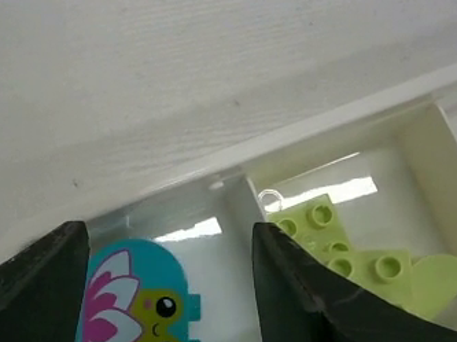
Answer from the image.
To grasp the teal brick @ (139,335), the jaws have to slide left.
